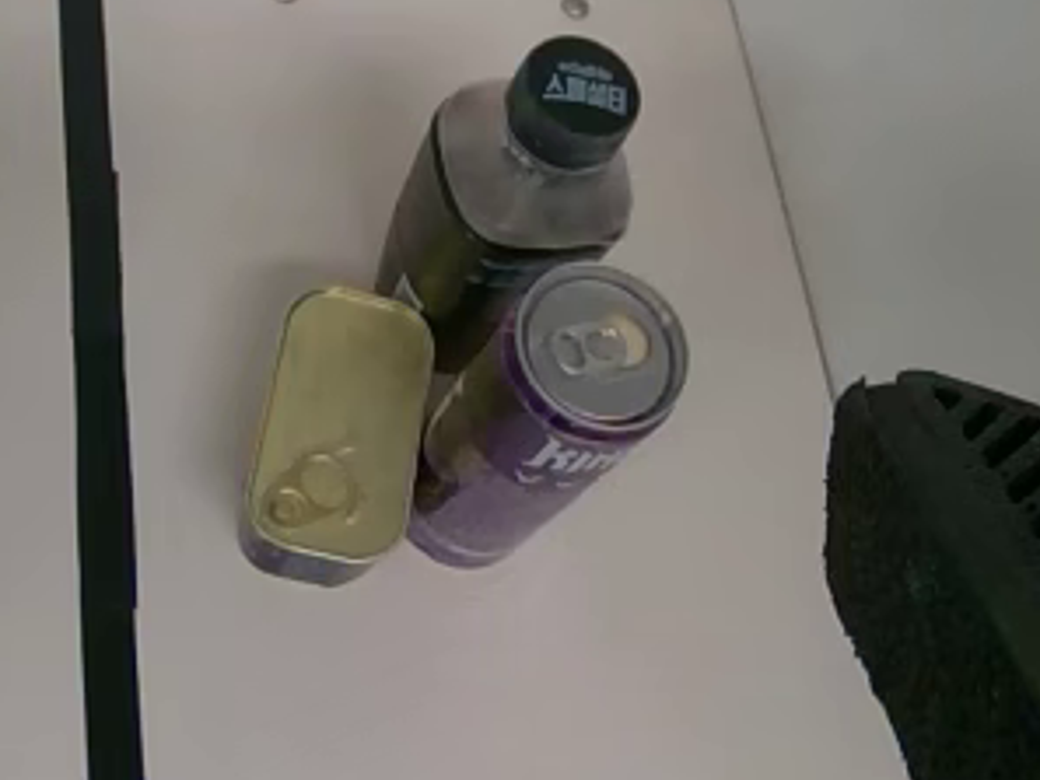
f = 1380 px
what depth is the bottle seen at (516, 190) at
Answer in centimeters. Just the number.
44.7
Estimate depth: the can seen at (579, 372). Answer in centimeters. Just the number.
40.0
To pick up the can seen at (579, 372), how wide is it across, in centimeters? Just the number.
5.1
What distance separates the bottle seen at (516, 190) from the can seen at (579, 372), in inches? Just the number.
3.0
